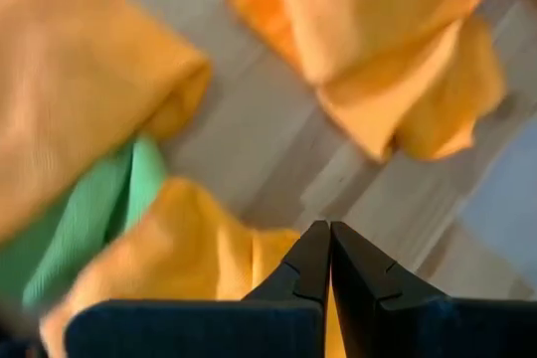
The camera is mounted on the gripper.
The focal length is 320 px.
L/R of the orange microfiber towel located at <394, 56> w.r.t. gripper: right
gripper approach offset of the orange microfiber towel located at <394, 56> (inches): 8.8
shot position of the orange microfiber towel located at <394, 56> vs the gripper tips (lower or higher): higher
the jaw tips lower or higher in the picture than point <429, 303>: higher
